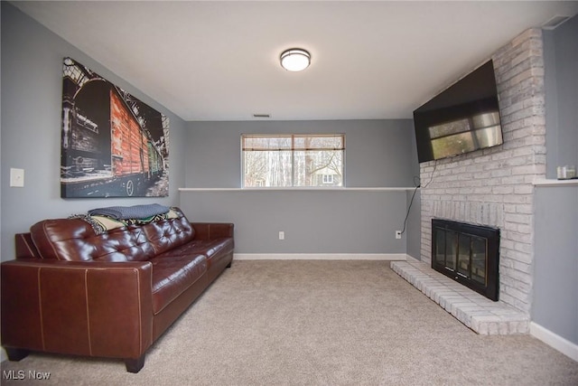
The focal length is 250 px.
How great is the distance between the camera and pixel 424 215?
337 cm

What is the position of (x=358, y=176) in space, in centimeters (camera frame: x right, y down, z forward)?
(112, -26, 400)

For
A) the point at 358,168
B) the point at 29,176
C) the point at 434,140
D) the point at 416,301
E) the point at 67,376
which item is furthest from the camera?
the point at 358,168

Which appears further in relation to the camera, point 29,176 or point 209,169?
point 209,169

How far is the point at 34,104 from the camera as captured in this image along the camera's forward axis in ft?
5.62

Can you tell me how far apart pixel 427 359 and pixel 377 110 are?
3.09 meters

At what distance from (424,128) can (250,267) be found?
9.58 feet

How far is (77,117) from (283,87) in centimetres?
192

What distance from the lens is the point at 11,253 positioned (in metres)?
1.60

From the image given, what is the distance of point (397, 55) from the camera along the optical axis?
7.10 feet

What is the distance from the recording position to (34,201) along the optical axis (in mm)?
1733

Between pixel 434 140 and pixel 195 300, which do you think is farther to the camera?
pixel 434 140

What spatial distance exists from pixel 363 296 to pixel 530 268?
1320mm

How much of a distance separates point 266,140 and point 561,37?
130 inches

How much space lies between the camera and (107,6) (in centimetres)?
159

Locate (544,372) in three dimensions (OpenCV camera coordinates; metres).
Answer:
(1.49, 1.05, 1.45)

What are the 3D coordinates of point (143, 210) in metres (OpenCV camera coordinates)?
(-1.51, 0.18, 2.57)

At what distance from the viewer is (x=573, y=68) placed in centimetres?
173

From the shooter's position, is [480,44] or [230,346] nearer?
[230,346]

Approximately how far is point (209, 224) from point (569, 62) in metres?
3.83

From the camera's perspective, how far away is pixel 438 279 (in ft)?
8.80

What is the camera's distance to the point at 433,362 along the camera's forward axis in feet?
5.03

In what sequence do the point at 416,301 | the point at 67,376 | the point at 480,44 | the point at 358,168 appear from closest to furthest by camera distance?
the point at 67,376 < the point at 480,44 < the point at 416,301 < the point at 358,168
